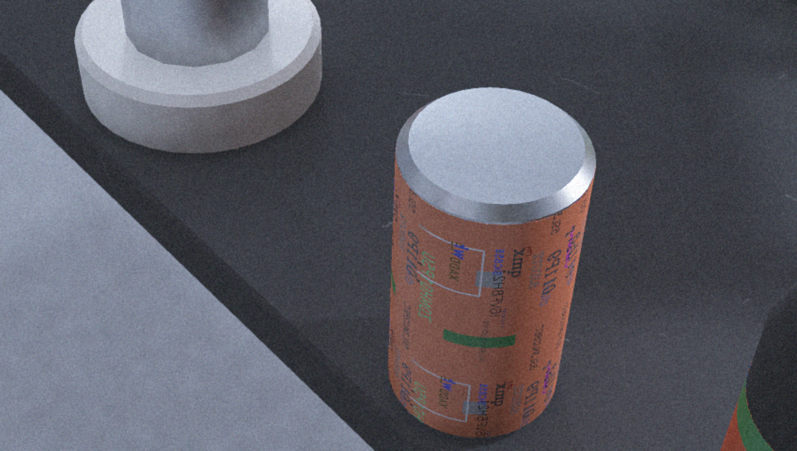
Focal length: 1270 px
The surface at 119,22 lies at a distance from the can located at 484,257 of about 27.5cm.
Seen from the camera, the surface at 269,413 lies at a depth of 131.1cm.
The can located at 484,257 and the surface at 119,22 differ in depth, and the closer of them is the can located at 484,257.
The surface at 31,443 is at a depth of 127.7cm.
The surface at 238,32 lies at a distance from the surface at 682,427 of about 26.2cm.
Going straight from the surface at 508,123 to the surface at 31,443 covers 98.0cm.
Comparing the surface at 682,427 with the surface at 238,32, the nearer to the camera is the surface at 682,427.
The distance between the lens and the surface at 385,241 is 55.3cm.
